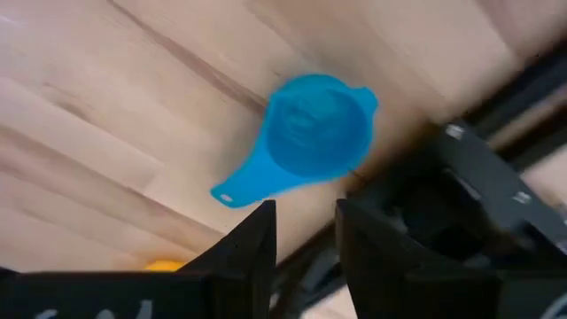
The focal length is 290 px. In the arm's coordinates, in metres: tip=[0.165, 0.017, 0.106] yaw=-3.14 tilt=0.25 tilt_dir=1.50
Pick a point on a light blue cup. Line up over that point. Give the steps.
Light blue cup: at (315, 133)
Spot straight below the gripper: (299, 101)
Gap right in the picture ≈ 0.013 m
Gap up in the picture ≈ -0.023 m
Picture right, in the arm's axes = (cos(yaw), sin(yaw)) = (cos(-3.14), sin(-3.14)) = (-1.000, -0.002)
Picture up, in the arm's axes = (-sin(yaw), cos(yaw)) = (0.002, -1.000)
Move = gap right · picture right + gap up · picture up = 0.013 · (-1.000, -0.002) + (-0.023) · (0.002, -1.000) = (-0.013, 0.023) m
New position = tip + move = (0.165, 0.017) + (-0.013, 0.023) = (0.152, 0.040) m
Distance to move = √((-0.013)² + 0.023²) = 0.026 m
Already lined up (within 0.02 m)? 0.026 ≥ 0.02, so no
